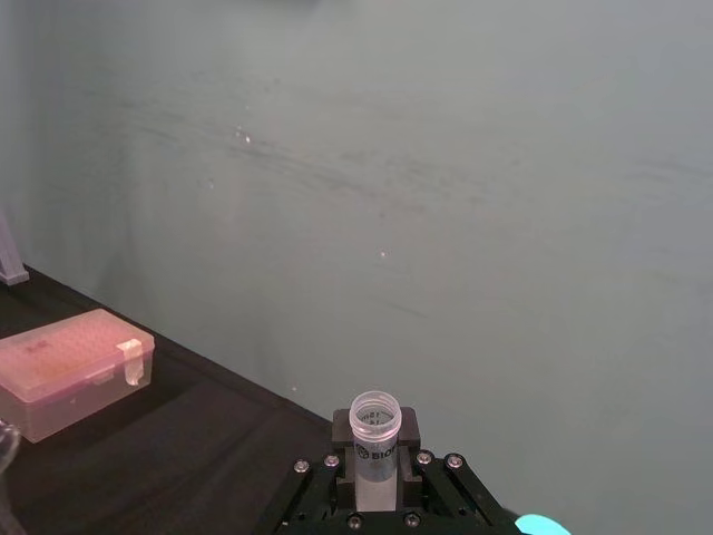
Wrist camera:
Question: How much is the distance from the surface at x=228, y=313 to the surface at x=129, y=161 (centimeters)? Round it.
Answer: 40cm

Question: For the log: distance between the surface at x=193, y=103 and the surface at x=104, y=268 (centimeters)? Round it.
Answer: 51cm

Question: How far is the surface at x=501, y=439 to the surface at x=461, y=348 (centimeters)? Round it.
Answer: 18cm

